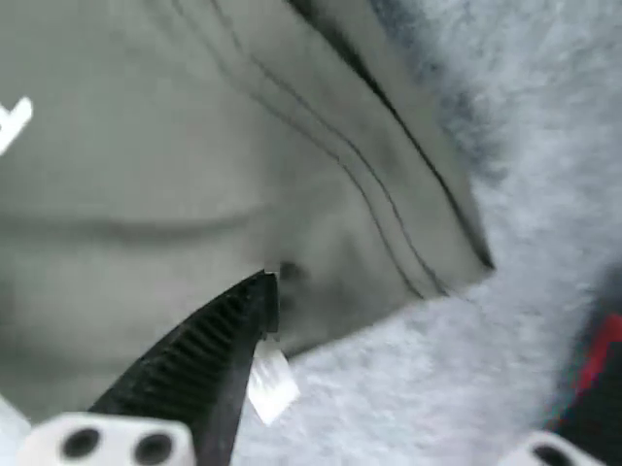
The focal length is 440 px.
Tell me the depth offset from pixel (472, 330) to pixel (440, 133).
-0.048 m

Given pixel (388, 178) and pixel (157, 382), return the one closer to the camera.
pixel (157, 382)

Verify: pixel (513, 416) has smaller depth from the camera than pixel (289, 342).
nope

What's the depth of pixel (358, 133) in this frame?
0.121 m

